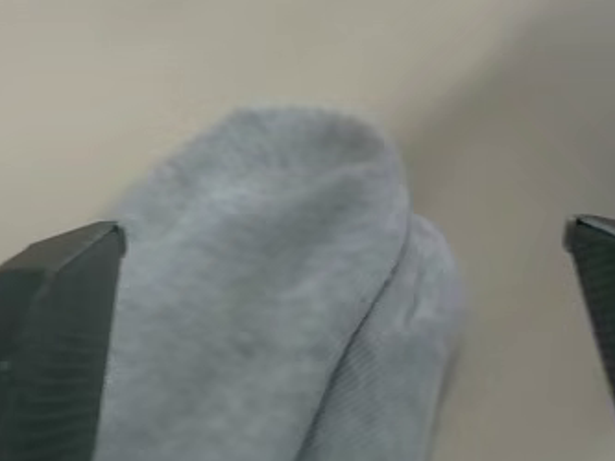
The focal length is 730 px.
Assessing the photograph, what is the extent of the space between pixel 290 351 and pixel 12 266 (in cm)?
8.6

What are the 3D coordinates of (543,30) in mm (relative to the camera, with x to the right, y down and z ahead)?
(82, -69, 252)

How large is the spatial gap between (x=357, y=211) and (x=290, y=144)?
0.096 ft

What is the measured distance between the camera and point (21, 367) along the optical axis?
0.065 m

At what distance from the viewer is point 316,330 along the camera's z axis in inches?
6.18

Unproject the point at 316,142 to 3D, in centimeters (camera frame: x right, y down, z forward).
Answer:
(0.2, -2.4, 19.5)

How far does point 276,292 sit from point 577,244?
3.01 inches

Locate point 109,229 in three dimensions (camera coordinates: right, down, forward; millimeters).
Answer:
(-27, 0, 97)

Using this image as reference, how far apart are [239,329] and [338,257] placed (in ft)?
0.095

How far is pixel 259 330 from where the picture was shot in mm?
158

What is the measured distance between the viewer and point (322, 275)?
0.543 feet

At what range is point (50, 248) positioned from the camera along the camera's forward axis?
8.6 cm

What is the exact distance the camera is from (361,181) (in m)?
0.184

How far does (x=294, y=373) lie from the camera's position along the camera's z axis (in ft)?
0.499

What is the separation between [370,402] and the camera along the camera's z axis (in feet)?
0.515

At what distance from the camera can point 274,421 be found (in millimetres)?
147
